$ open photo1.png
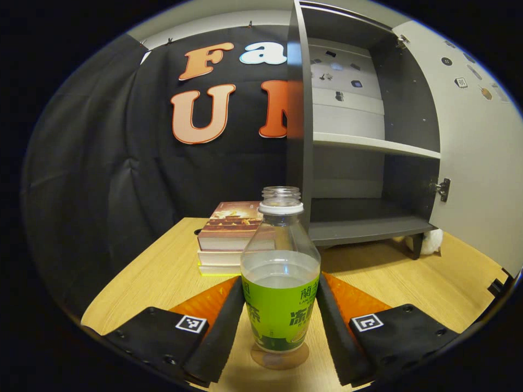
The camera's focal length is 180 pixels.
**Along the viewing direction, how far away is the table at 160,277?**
Approximately 0.344 m.

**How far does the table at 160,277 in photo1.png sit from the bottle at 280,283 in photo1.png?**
Approximately 0.404 m.

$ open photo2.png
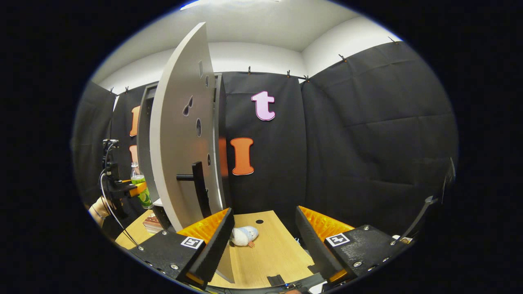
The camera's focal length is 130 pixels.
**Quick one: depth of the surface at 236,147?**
Approximately 0.957 m.

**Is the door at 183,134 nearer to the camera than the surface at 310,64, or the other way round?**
The door at 183,134.

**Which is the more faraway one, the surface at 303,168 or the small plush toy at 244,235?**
The surface at 303,168.

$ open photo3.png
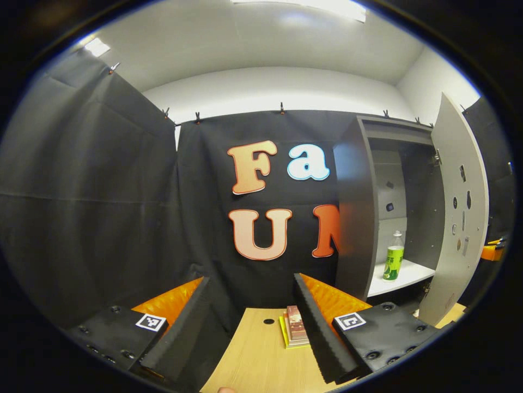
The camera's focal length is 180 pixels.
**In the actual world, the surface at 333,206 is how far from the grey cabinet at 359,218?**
Approximately 0.342 m.

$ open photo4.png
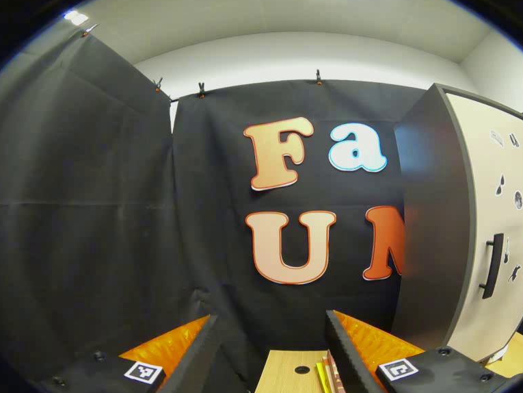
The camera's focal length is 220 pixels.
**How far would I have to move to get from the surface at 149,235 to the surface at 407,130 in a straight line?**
Approximately 0.895 m.

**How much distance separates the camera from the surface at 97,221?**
Approximately 0.440 m.

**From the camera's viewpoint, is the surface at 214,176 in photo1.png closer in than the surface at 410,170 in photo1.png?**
No.

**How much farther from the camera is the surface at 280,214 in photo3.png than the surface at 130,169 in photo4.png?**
0.314 m.

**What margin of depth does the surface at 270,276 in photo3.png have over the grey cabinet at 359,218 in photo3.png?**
Approximately 0.359 m.

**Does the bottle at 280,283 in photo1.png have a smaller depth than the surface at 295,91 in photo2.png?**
Yes.

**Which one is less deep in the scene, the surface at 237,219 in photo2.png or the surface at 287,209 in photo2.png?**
The surface at 237,219 in photo2.png.

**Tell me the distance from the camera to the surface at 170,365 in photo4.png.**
Approximately 0.069 m.

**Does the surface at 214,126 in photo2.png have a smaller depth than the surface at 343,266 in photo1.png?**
No.

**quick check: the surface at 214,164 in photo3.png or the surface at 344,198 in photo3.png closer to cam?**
The surface at 344,198 in photo3.png.

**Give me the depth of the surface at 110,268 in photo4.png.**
Approximately 0.442 m.

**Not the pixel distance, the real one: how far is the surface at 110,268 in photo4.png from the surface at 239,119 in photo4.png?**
Approximately 0.819 m.

